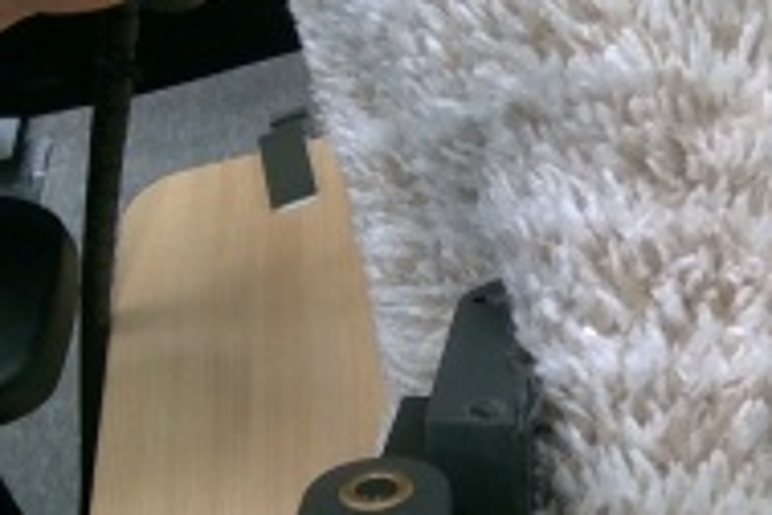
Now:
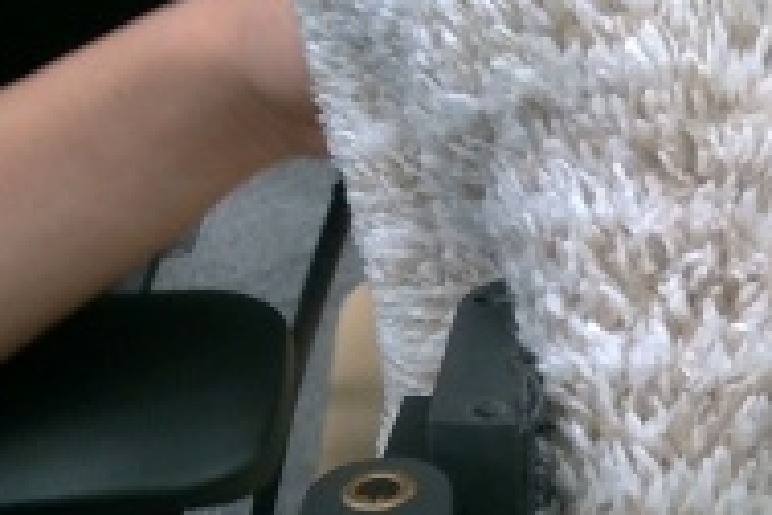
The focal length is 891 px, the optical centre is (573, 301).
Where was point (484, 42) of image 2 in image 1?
moved
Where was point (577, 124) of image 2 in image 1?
moved
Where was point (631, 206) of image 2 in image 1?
moved
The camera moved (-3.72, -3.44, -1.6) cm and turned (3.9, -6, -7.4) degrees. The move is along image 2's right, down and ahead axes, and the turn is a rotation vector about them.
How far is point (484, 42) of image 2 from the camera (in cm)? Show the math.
In image 1: it moved, so can't triangulate
Estimated depth ~ 8.1 cm
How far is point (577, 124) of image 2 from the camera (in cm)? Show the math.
In image 1: it moved, so can't triangulate
Estimated depth ~ 8.0 cm
